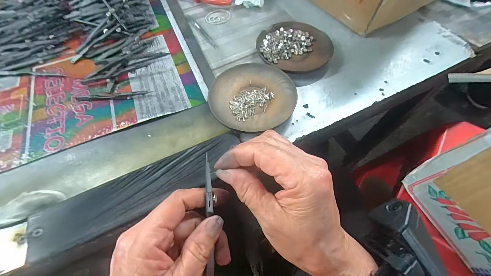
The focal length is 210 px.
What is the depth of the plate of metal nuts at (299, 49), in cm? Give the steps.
Opposite edges: (255, 46), (333, 47)
Physical size ≈ 12.5 cm
Apparent size = √((333 − 255)² + (47 − 46)²) = 78 px
Distance from the camera = focal length × physical size / apparent size = 210 × 12.5 / 78 = 33.7 cm
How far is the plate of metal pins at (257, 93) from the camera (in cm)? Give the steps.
Opposite edges: (207, 97), (297, 97)
Physical size ≈ 12.2 cm
Apparent size = 297 − 207 = 90 px
Distance from the camera = focal length × physical size / apparent size = 210 × 12.2 / 90 = 28.5 cm
